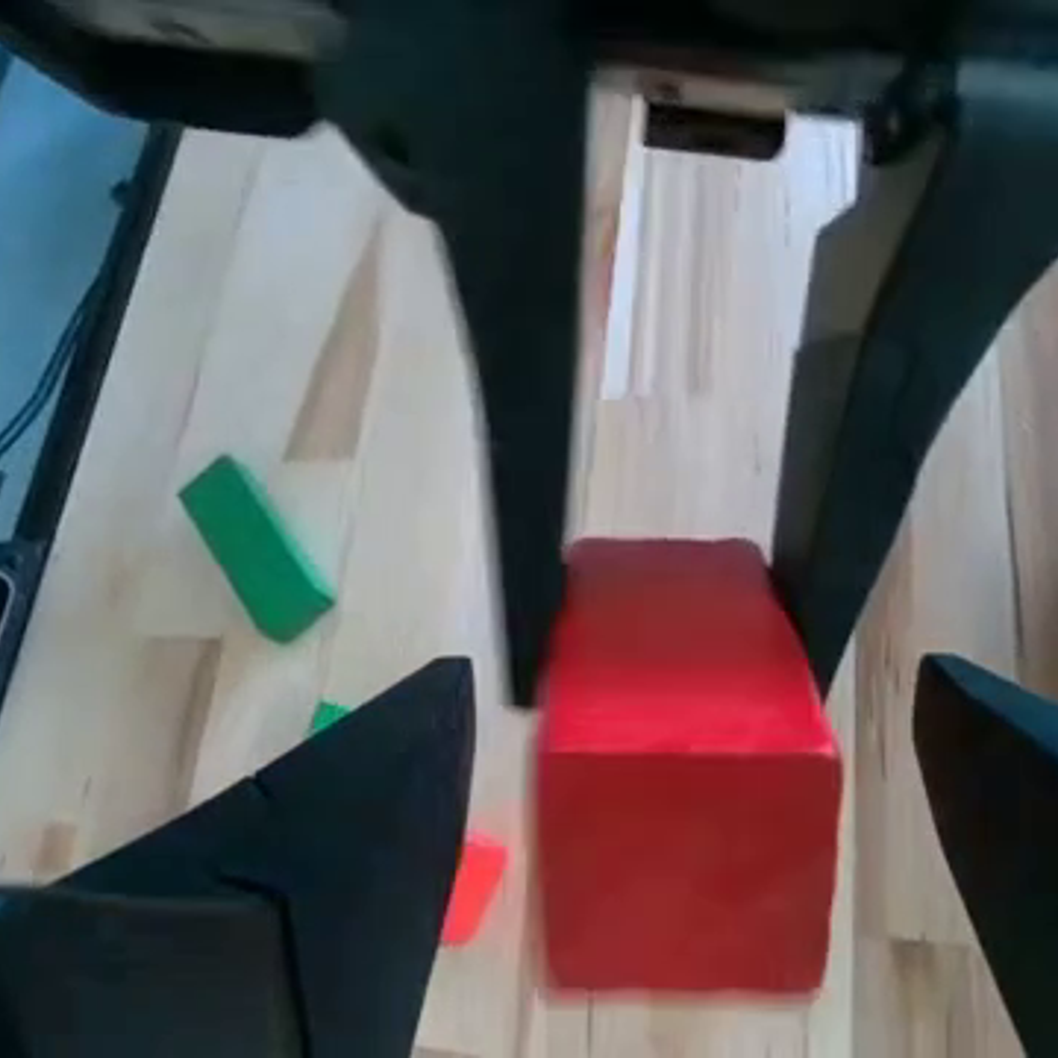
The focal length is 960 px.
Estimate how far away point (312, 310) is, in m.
0.39
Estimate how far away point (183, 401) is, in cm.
39.0
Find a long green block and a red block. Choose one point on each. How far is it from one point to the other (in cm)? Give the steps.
Long green block: at (280, 586), depth ≈ 32.9 cm
Red block: at (692, 777), depth ≈ 9.0 cm
Offset in the image plane ≈ 12.3 cm
Depth offset = 32.9 - 9.0 = 23.9 cm
Straight-line distance = √(offset in the image plane² + depth offset²) = √(12.3² + 23.9²) = 26.9 cm
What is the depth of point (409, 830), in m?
0.08
